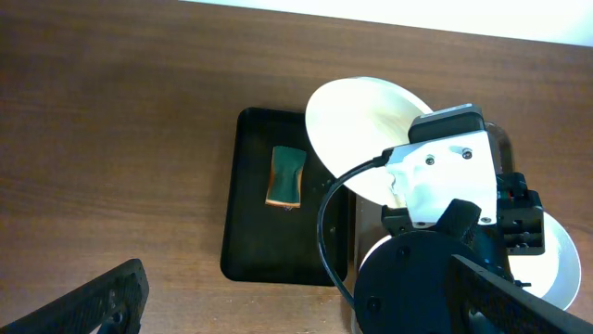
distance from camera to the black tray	19 inches.
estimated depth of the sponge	19 inches.
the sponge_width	2 inches.
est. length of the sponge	4 inches.
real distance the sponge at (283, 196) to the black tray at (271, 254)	4 inches.
